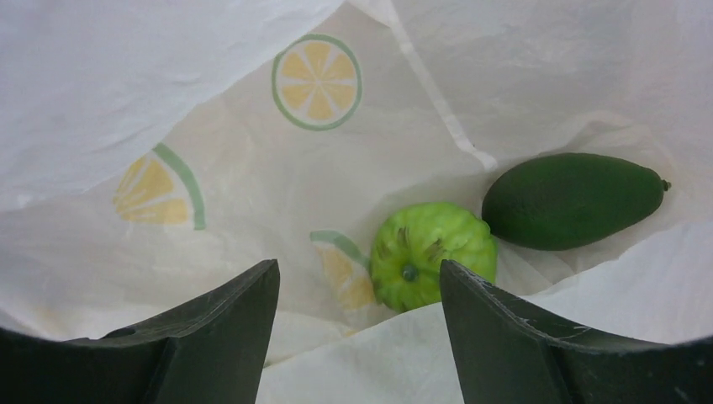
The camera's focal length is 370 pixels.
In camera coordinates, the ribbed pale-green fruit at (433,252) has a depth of 21 cm.
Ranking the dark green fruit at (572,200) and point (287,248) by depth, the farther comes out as point (287,248).
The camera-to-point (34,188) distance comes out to 33 cm.
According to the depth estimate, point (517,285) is 24 cm from the camera.
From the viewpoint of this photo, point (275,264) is 14 cm away.
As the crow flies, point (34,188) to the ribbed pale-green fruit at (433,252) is 37 cm.
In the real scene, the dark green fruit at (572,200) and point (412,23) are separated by 19 cm, point to point.
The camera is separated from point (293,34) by 31 cm.
